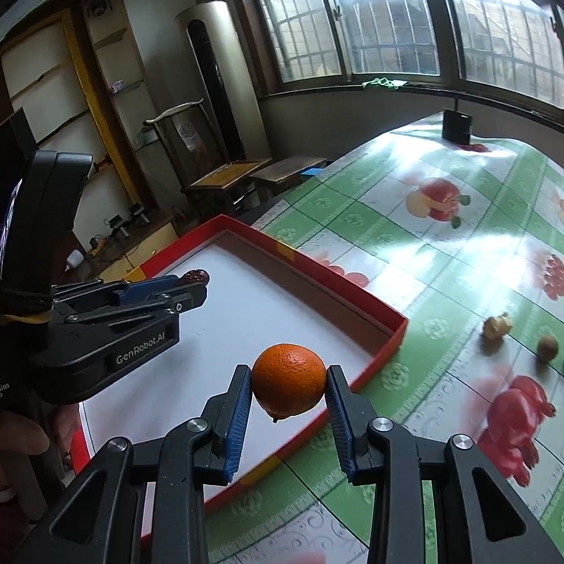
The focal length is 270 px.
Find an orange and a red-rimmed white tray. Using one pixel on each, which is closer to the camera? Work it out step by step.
Orange: pixel (287, 373), depth ≈ 10.6 cm
Red-rimmed white tray: pixel (270, 293), depth ≈ 25.3 cm
Compare the depths: 10.6 < 25.3
Closer to the camera: orange
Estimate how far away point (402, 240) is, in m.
0.276
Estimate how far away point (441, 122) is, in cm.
38.7
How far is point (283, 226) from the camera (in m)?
0.327
